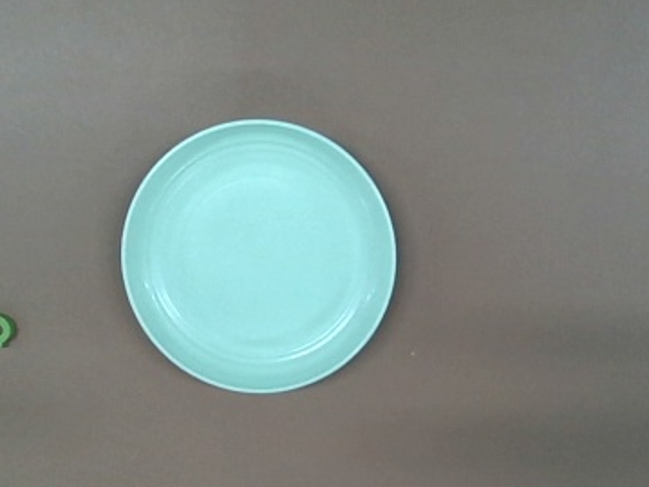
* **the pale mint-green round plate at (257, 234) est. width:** 197 millimetres.
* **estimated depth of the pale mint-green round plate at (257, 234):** 520 millimetres.
